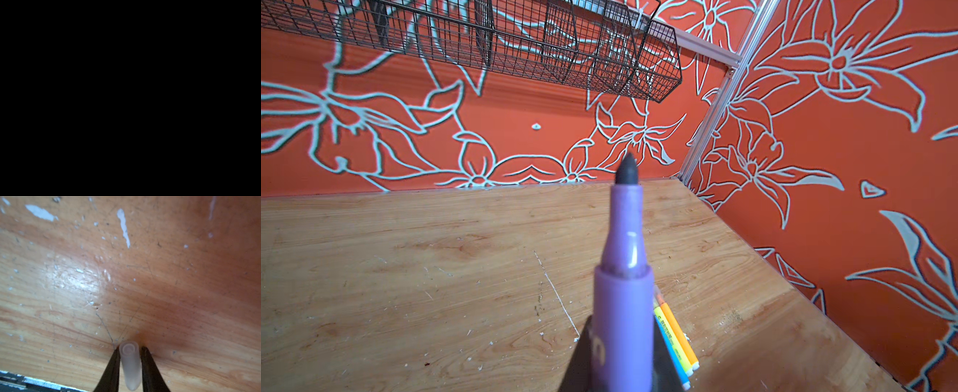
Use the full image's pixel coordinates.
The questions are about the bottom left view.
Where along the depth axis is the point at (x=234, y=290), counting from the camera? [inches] The camera is 3.0 inches from the point at (x=234, y=290).
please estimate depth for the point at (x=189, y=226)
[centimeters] That's 6.2 centimeters.
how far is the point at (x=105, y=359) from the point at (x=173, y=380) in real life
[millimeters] About 70 millimeters apart.
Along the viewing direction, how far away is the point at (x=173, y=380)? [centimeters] Roughly 11.0 centimeters from the viewpoint.
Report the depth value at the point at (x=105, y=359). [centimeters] Maybe 10.0 centimeters.
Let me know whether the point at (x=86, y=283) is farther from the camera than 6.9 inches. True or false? False
